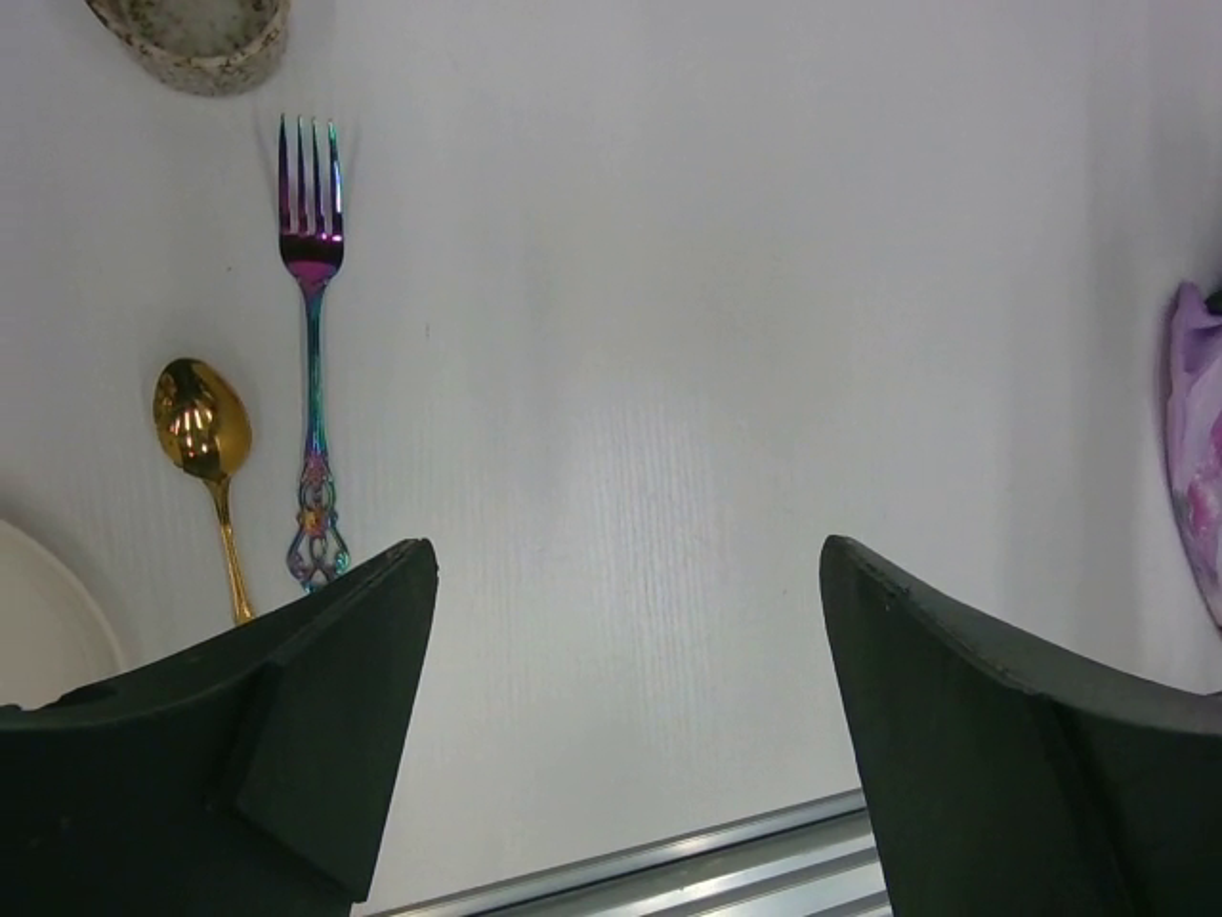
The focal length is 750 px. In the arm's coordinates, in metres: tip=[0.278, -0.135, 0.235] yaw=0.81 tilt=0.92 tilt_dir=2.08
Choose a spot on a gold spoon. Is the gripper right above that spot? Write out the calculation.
Gold spoon: at (201, 421)
Where the gripper would land: (464, 498)
Error right in the image ~ -0.107 m
Error up in the image ~ 0.036 m
Image right, in the arm's axes = (cos(yaw), sin(yaw)) = (cos(0.81), sin(0.81)) = (0.689, 0.724)
Image up, in the arm's axes = (-sin(yaw), cos(yaw)) = (-0.724, 0.689)
Move = error right * image right + error up * image up = -0.107 * (0.689, 0.724) + 0.036 * (-0.724, 0.689) = (-0.100, -0.053) m
New position = tip + move = (0.278, -0.135) + (-0.100, -0.053) = (0.178, -0.188) m
Distance to move = sqrt((-0.100)**2 + (-0.053)**2) = 0.113 m
Lined up (within 0.02 m)? 0.113 >= 0.02, so no
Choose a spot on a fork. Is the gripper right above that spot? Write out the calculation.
Fork: at (312, 247)
Where the gripper would land: (464, 498)
Error right in the image ~ -0.066 m
Error up in the image ~ 0.113 m
Image right, in the arm's axes = (cos(yaw), sin(yaw)) = (cos(0.81), sin(0.81)) = (0.689, 0.724)
Image up, in the arm's axes = (-sin(yaw), cos(yaw)) = (-0.724, 0.689)
Move = error right * image right + error up * image up = -0.066 * (0.689, 0.724) + 0.113 * (-0.724, 0.689) = (-0.127, 0.030) m
New position = tip + move = (0.278, -0.135) + (-0.127, 0.030) = (0.151, -0.105) m
Distance to move = sqrt((-0.127)**2 + 0.030**2) = 0.130 m
Lined up (within 0.02 m)? 0.130 >= 0.02, so no
